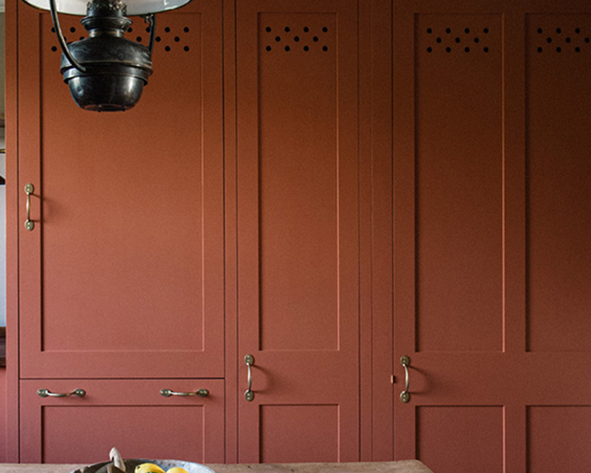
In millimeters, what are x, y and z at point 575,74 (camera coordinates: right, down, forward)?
(1139, -659, 3469)

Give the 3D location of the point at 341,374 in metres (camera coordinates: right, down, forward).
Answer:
(0.19, 0.56, 3.31)

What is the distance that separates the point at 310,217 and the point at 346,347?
0.55m

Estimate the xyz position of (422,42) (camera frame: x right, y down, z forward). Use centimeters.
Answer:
(51, -79, 342)

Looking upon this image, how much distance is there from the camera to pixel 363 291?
10.9ft

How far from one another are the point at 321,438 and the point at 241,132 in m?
1.30

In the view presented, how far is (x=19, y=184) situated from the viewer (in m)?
3.21

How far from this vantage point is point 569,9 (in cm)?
348

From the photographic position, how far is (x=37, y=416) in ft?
10.4

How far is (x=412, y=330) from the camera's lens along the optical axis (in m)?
3.35

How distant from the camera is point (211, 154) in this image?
10.8ft

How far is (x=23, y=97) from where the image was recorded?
3.22 metres

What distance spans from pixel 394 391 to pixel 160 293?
1042 mm

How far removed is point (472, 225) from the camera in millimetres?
3398

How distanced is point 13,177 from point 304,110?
122 centimetres

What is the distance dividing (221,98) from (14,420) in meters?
1.56

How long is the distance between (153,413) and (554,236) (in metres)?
1.80

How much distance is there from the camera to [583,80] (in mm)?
3470
